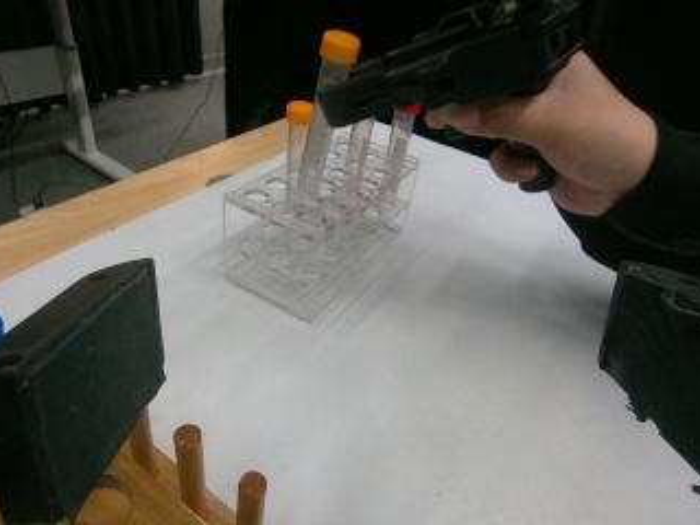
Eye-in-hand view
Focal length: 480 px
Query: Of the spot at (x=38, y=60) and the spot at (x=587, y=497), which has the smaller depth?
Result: the spot at (x=587, y=497)
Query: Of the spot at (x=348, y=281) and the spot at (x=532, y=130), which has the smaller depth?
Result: the spot at (x=532, y=130)
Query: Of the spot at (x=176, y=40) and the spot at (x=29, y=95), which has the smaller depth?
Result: the spot at (x=29, y=95)
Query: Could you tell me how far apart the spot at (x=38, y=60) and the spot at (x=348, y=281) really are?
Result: roughly 163.0 cm
